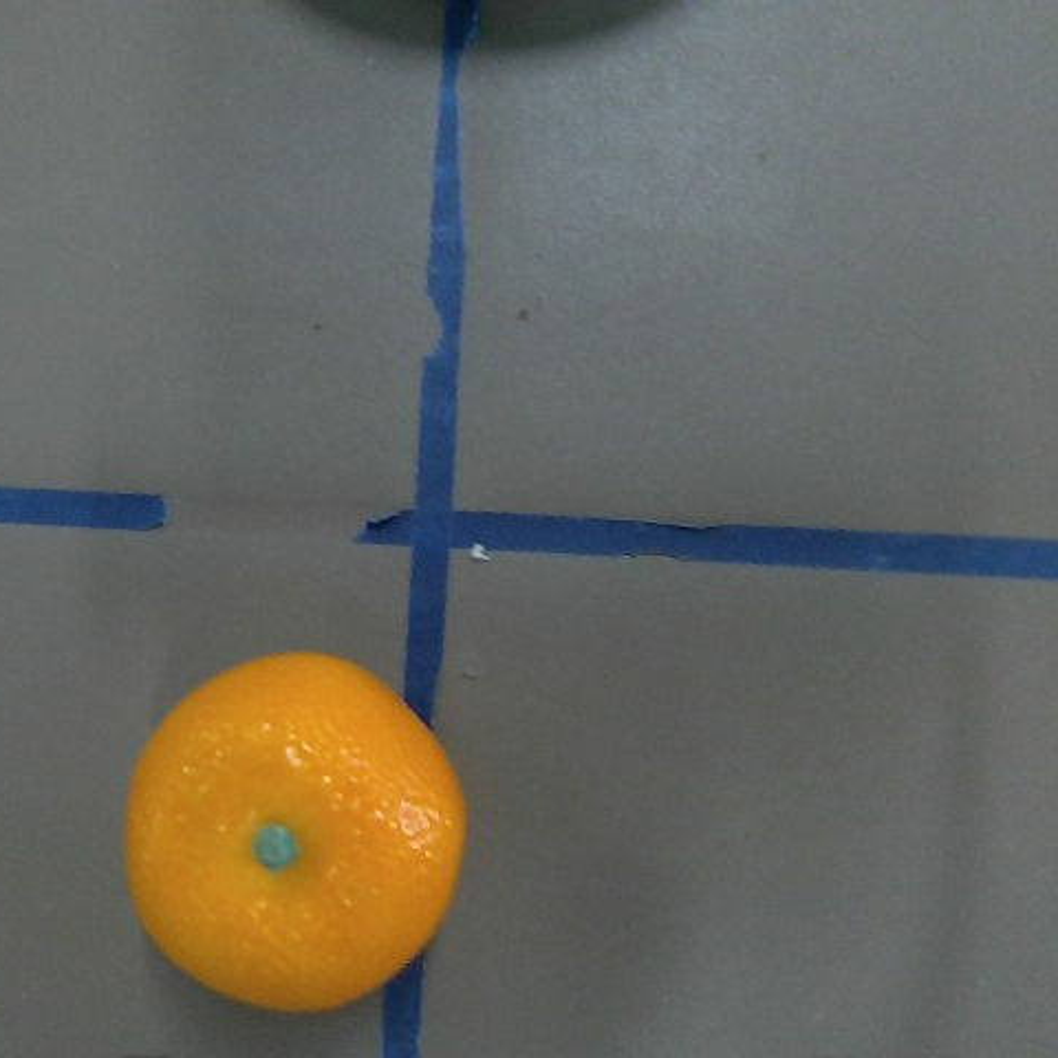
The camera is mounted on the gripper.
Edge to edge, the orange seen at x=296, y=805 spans 7.2cm.
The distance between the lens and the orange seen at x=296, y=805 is 21.0cm.
